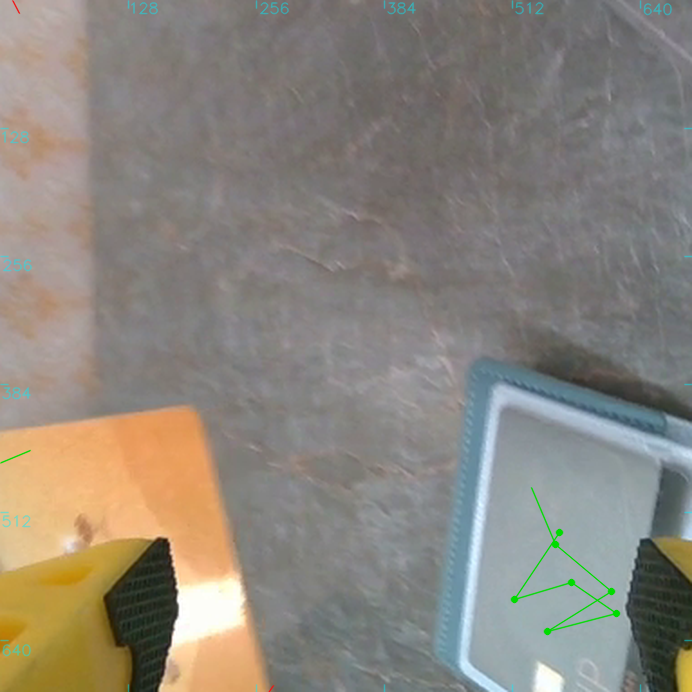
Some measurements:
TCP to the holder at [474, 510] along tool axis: 3.7 inches
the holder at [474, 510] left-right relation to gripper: right
